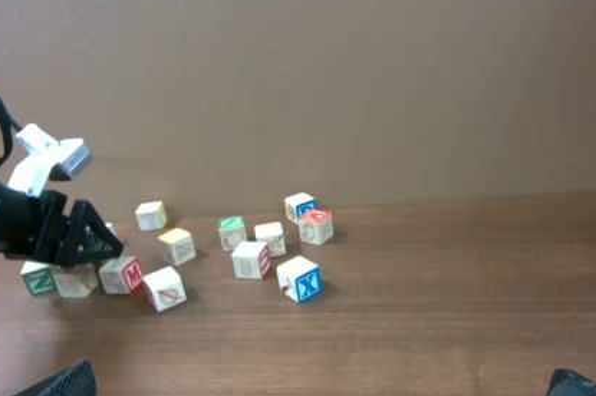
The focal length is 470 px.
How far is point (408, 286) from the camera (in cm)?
45.6
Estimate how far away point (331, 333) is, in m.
0.41
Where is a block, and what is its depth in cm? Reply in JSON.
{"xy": [298, 271], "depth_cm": 44.7}
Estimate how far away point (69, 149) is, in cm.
46.0
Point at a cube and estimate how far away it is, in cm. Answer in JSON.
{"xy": [178, 250], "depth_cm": 54.3}
